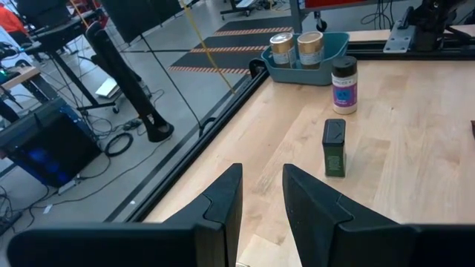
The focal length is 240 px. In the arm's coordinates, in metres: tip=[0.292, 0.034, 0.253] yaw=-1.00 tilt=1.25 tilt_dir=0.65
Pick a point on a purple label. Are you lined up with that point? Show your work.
Purple label: pixel (345, 95)
Where the gripper would land, going straight down: below the image
Gap right in the image ≈ 0.153 m
Gap up in the image ≈ 0.340 m
Image right, in the arm's axes = (cos(yaw), sin(yaw)) = (cos(-1.00), sin(-1.00)) = (0.540, -0.841)
Image up, in the arm's axes = (-sin(yaw), cos(yaw)) = (0.841, 0.540)
Move = gap right · image right + gap up · image up = 0.153 · (0.540, -0.841) + 0.340 · (0.841, 0.540) = (0.369, 0.055) m
New position = tip + move = (0.292, 0.034) + (0.369, 0.055) = (0.661, 0.089) m
Length of the move = √(0.369² + 0.055²) = 0.373 m
Lined up (within 0.02 m)? 0.373 ≥ 0.02, so no
